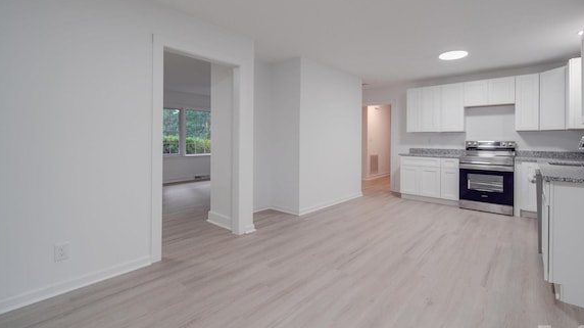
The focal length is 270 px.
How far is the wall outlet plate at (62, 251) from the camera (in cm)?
205.7
